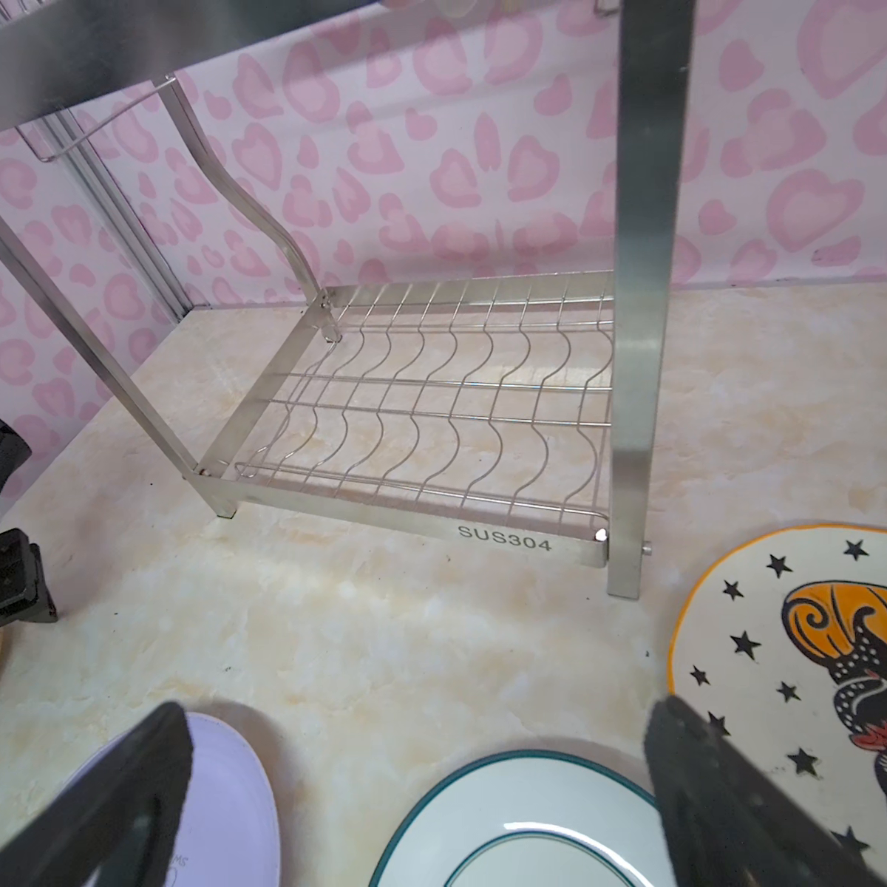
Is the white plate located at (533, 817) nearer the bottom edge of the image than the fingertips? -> Yes.
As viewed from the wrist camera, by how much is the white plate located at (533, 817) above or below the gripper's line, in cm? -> Looks like 21.1 centimetres down.
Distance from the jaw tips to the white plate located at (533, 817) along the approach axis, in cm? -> Still 9.8 centimetres.
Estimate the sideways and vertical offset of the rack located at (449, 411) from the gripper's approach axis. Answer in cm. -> Shift 4.3 centimetres right and 11.2 centimetres down.
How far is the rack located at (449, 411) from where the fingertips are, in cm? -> Close to 42.7 centimetres.
